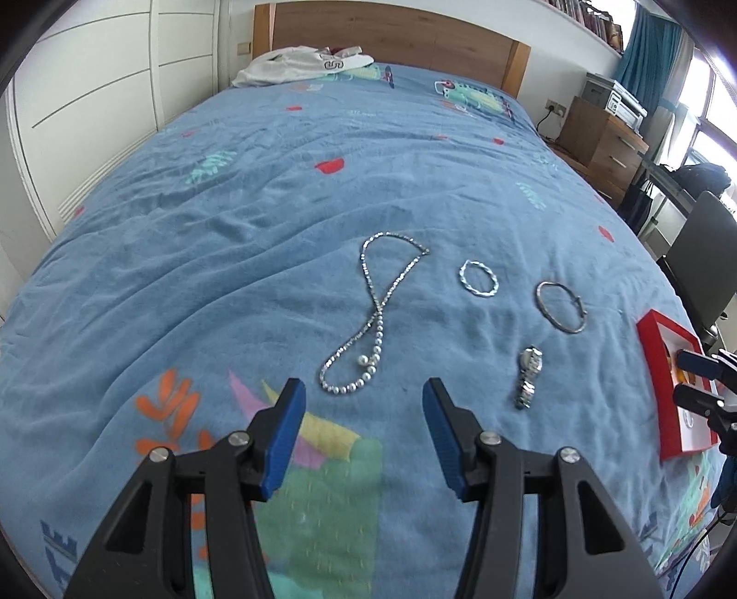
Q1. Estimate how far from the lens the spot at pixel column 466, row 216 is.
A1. 30.8 centimeters

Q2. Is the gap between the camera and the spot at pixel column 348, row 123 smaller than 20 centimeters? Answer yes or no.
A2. No

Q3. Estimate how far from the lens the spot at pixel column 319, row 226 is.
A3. 25.9 centimeters

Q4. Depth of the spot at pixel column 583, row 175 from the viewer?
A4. 120.3 centimeters

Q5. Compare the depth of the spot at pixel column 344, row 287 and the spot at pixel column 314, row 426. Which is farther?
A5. The spot at pixel column 344, row 287

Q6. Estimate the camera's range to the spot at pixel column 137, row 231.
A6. 24.7 centimeters

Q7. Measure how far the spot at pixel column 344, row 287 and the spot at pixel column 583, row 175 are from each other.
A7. 186.4 centimeters

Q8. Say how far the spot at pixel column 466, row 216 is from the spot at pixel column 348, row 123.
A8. 34.6 centimeters

